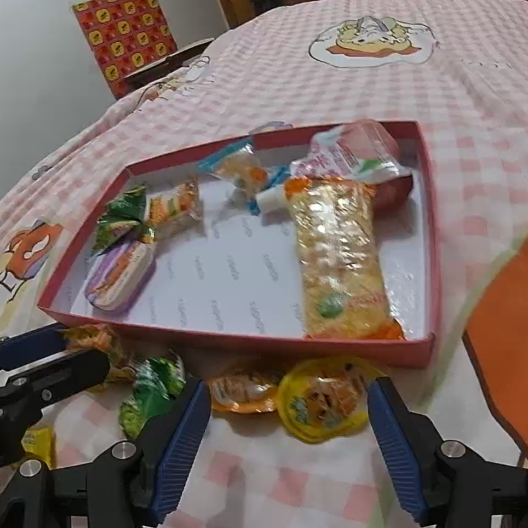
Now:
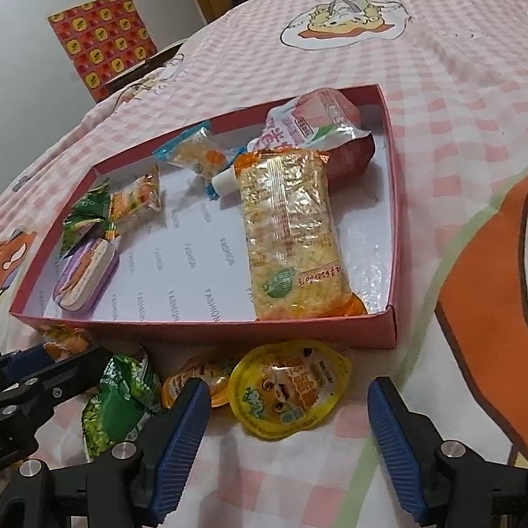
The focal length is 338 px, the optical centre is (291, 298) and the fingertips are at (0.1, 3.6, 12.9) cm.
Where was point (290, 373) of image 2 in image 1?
[333, 384]
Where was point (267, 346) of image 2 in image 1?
[313, 360]
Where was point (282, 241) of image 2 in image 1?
[334, 267]
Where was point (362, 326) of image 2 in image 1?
[404, 349]
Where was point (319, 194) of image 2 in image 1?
[368, 226]
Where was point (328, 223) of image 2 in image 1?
[375, 254]
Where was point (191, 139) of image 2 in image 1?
[237, 155]
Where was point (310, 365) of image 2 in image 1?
[351, 378]
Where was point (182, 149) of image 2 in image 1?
[226, 163]
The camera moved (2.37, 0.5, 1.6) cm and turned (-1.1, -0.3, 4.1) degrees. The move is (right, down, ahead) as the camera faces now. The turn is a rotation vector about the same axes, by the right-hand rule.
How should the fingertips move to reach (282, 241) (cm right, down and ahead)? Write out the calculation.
In image 1: (334, 267)
Lens distortion: small
Without the rotation = (334, 267) rotated by (1.1, 0.3, -4.1) degrees = (333, 257)
Disparity in x = 333 - 282 = 51 px
Pixels from centre = 333 - 291 = 42 px
Depth = (focal length × move right - pixels from centre × move ahead) / disparity = (338 × 2.37 - 42 × 1.6) / 51 = (801.06 - 67.2) / 51 = 733.86 / 51 = 14.4 cm
Right of the camera = (x - centre x) × depth / focal length = (282 - 291) × 14.4 / 338 = -0.4 cm
Down from the camera = (y - centre y) × depth / focal length = (241 - 298) × 14.4 / 338 = -2.4 cm
From the fingertips = (right, down, depth) - fingertips = (-0.4, -2.4, 14.4) - (0.1, 3.6, 12.9) = (-0.5, -6.0, 1.5) cm
Between the fingers? no
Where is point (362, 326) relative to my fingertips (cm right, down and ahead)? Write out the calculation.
In image 1: (404, 349)
Lens distortion: too large to triangulate
Depth ≈ 11.4 cm
Right of the camera = (x - centre x) × depth / focal length = (362 - 291) × 11.4 / 338 = 2.4 cm
Down from the camera = (y - centre y) × depth / focal length = (326 - 298) × 11.4 / 338 = 0.9 cm
From the fingertips = (right, down, depth) - fingertips = (2.4, 0.9, 11.4) - (0.1, 3.6, 12.9) = (2.3, -2.7, -1.5) cm
Between the fingers? no
